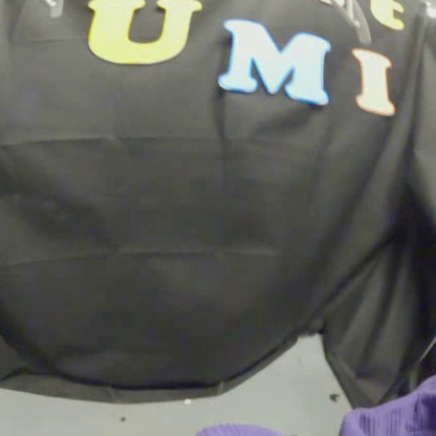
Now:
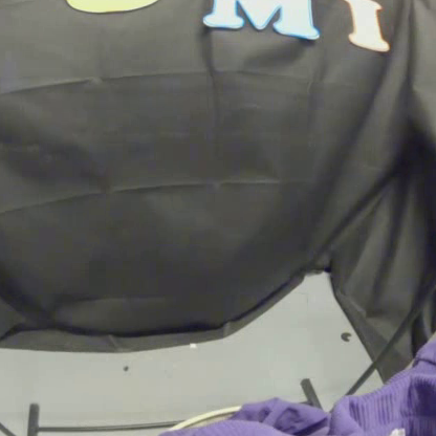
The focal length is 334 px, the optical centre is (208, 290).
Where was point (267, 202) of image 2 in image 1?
[267, 270]
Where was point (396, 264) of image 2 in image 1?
[387, 327]
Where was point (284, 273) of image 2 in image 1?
[279, 335]
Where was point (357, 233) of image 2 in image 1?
[351, 298]
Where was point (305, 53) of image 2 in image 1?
[313, 120]
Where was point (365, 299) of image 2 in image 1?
[355, 361]
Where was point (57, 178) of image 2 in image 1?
[70, 237]
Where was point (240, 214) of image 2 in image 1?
[240, 280]
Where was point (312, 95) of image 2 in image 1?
[317, 166]
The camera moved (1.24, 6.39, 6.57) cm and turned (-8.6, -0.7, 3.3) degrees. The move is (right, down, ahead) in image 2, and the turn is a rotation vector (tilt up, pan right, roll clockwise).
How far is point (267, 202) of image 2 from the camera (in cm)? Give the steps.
Same point in image 1: (267, 270)
Lens distortion: too large to triangulate
Depth ~ 102.0 cm
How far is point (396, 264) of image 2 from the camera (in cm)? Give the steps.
Same point in image 1: (387, 327)
Lens distortion: too large to triangulate
Depth ~ 118.6 cm
